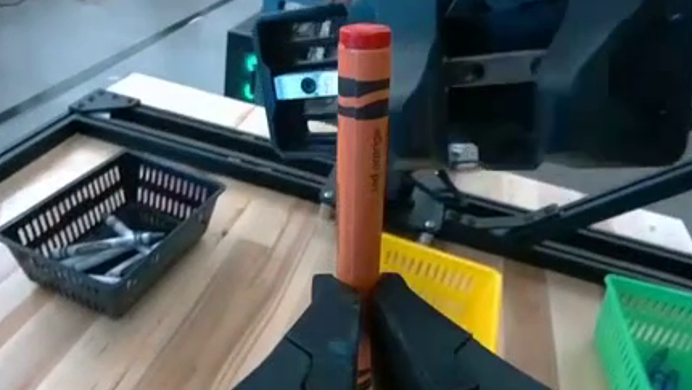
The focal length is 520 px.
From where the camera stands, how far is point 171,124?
0.620 meters

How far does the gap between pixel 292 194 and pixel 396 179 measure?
114 mm

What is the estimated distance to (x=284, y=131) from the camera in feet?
0.689

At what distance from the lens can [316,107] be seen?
207mm

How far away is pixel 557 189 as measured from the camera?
65.9 centimetres

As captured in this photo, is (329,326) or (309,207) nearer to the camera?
(329,326)

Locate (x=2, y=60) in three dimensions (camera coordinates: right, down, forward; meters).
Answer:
(-1.870, -0.732, 2.727)

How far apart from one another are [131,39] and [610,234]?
3.278 metres

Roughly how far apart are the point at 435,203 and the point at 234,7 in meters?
3.972

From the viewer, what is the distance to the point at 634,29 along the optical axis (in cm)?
13.8

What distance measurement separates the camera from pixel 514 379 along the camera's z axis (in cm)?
6.3

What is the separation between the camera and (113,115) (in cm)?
61.1

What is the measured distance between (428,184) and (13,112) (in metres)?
2.432

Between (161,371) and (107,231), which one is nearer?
(161,371)

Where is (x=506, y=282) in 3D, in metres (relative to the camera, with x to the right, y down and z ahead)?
(0.154, 0.085, 0.512)

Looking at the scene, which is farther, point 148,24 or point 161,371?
point 148,24

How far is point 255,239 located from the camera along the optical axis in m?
0.495

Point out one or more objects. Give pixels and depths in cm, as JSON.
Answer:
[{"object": "orange-red crayon", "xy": [359, 158], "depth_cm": 8.9}]
